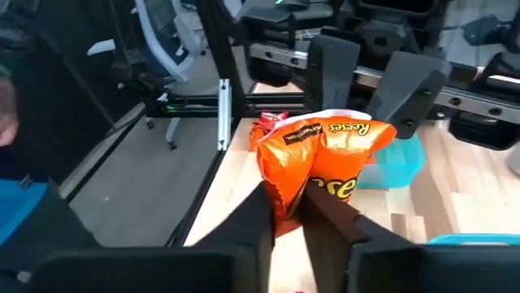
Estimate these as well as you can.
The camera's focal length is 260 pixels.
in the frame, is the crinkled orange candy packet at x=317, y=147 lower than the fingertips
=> no
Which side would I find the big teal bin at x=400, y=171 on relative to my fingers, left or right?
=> right
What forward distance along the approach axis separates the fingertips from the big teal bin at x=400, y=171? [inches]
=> ~10.5 in
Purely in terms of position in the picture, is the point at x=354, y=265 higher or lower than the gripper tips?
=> lower
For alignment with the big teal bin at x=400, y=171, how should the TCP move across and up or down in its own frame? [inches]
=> right 7.7 in and down 4.7 in
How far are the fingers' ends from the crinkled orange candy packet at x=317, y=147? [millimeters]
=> ~22 mm
